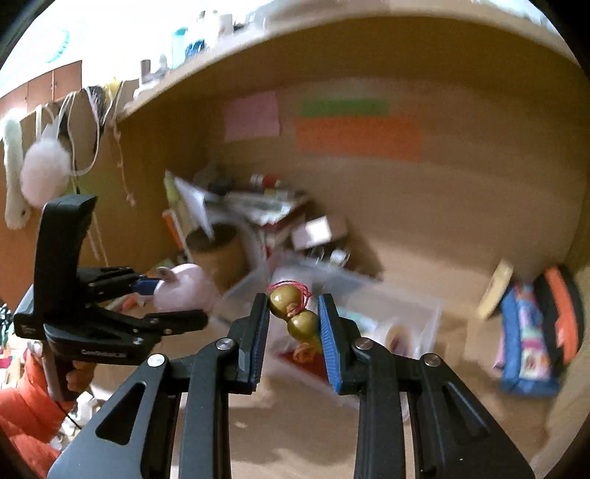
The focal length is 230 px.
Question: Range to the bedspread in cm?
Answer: not in this picture

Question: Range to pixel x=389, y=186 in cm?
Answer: 32.1

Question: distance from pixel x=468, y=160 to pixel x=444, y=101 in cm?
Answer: 8.8

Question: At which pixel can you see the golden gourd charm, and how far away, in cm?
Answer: x=295, y=311, 11.8 cm

